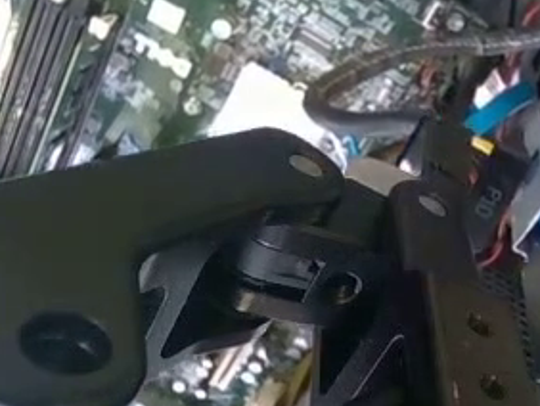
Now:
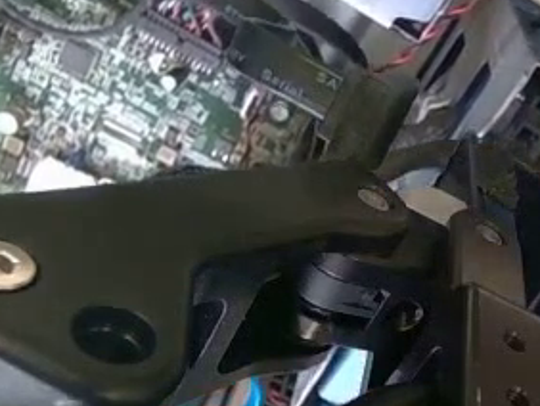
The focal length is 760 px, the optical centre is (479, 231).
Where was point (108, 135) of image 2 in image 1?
[303, 43]
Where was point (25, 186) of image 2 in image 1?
[227, 91]
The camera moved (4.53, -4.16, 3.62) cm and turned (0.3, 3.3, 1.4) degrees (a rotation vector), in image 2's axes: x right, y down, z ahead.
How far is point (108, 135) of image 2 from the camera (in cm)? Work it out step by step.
In image 1: (303, 43)
Lens distortion: small
With the camera's turn undone = (303, 43) rotated by (-0.3, -3.3, -1.4) degrees = (252, 49)
Parallax in x = 252 - 108 = 144 px
Pixels from centre = 252 - 479 = -227 px
Depth = (focal length * move right - pixels from centre * move ahead) / parallax = (760 * 4.53 - (-227) * 3.62) / 144 = (3442.8 - (-821.74)) / 144 = 4264.54 / 144 = 29.6 cm
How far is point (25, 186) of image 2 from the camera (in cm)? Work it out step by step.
In image 1: (227, 91)
Lens distortion: small
With the camera's turn undone = (227, 91) rotated by (-0.3, -3.3, -1.4) degrees = (174, 99)
Parallax in x = 174 - 25 = 149 px
Pixels from centre = 174 - 479 = -305 px
Depth = (focal length * move right - pixels from centre * move ahead) / parallax = (760 * 4.53 - (-305) * 3.62) / 149 = (3442.8 - (-1104.1)) / 149 = 4546.9 / 149 = 30.5 cm
